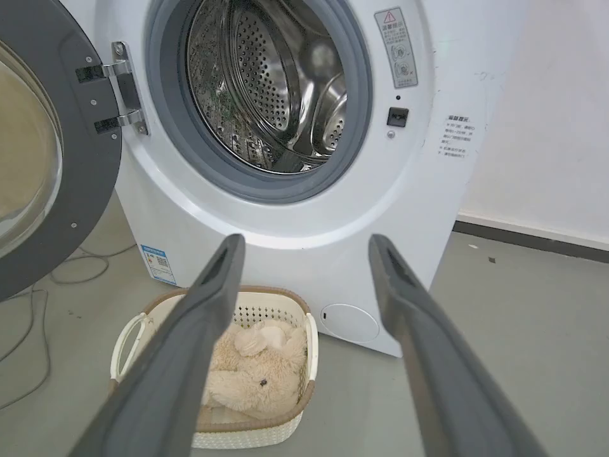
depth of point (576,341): 26.1 in
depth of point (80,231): 18.6 in
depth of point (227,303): 3.3 in
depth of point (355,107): 14.8 in
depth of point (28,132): 15.0 in
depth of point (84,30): 16.6 in
